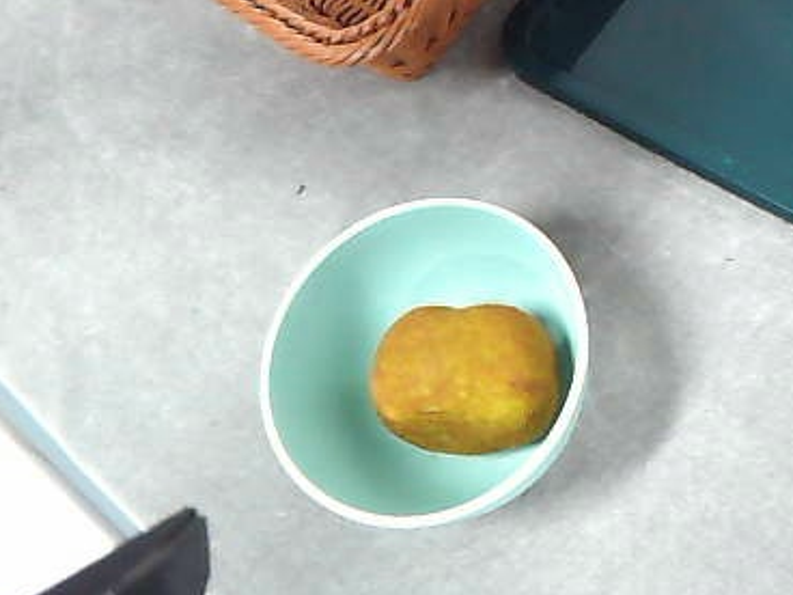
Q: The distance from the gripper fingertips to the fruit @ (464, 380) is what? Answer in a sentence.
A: The Euclidean distance from the gripper fingertips to the fruit @ (464, 380) is 21.8 cm.
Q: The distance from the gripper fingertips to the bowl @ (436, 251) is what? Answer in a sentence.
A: The Euclidean distance from the gripper fingertips to the bowl @ (436, 251) is 27.5 cm.
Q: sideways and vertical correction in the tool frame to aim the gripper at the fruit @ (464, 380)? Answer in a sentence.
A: The sideways and vertical offset from the gripper's axis to the fruit @ (464, 380) is 2.4 cm to the left and 7.6 cm down.
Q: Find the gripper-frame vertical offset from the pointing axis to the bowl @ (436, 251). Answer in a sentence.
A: The up/down offset of the bowl @ (436, 251) from the tool axis, in the end effector's frame, is 5.0 cm down.
